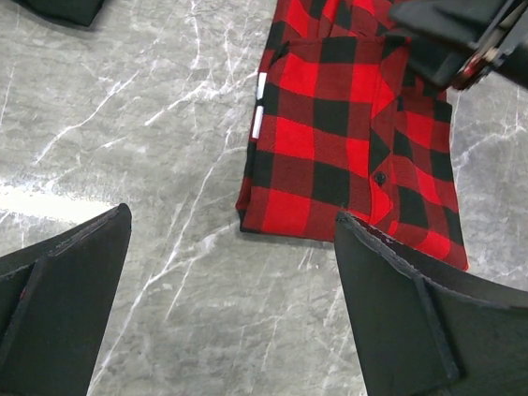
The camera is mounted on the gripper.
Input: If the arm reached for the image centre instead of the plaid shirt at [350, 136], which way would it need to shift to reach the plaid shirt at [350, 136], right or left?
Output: right
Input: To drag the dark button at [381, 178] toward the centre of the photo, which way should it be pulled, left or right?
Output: left
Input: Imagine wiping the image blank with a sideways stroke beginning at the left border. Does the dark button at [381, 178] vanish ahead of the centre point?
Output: no
